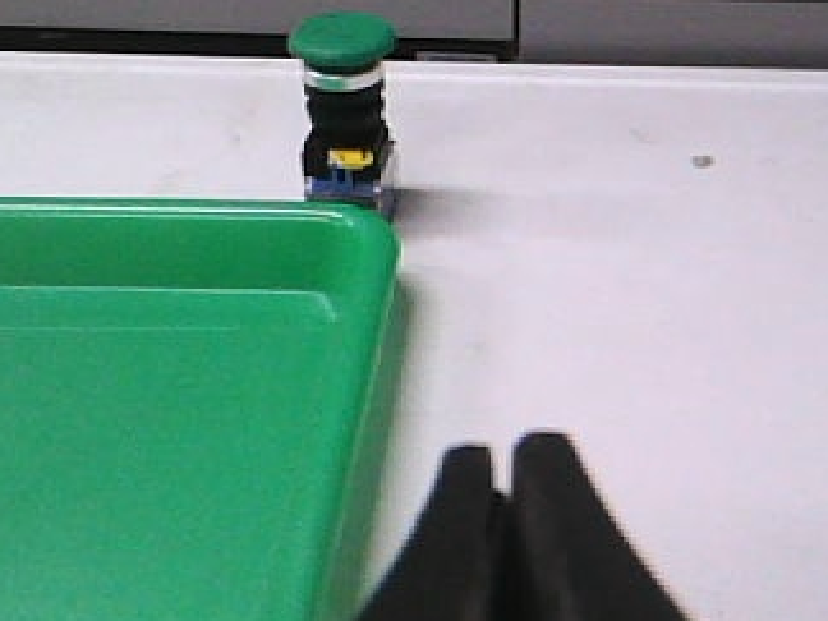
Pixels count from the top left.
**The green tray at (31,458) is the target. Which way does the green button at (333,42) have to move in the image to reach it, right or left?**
left

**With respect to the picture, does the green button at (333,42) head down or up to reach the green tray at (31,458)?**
down

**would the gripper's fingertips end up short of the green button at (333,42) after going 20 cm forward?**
yes

